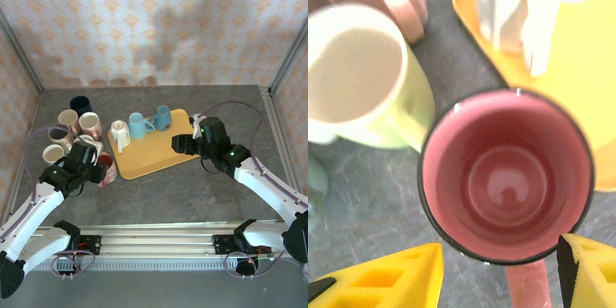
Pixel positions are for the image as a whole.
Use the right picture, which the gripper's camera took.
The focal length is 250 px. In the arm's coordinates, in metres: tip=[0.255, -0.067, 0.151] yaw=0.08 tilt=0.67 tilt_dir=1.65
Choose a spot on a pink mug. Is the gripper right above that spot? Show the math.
Pink mug: at (507, 186)
Where the gripper would land: (502, 227)
Gap right in the picture ≈ 0.006 m
Gap up in the picture ≈ 0.034 m
Picture right, in the arm's axes = (cos(yaw), sin(yaw)) = (cos(0.08), sin(0.08)) = (0.997, 0.080)
Picture up, in the arm's axes = (-sin(yaw), cos(yaw)) = (-0.080, 0.997)
Move = gap right × picture right + gap up × picture up = 0.006 × (0.997, 0.080) + 0.034 × (-0.080, 0.997) = (0.003, 0.034) m
New position = tip + move = (0.255, -0.067) + (0.003, 0.034) = (0.258, -0.033) m
Distance to move = √(0.003² + 0.034²) = 0.034 m
Lined up (within 0.02 m)? 0.034 ≥ 0.02, so no
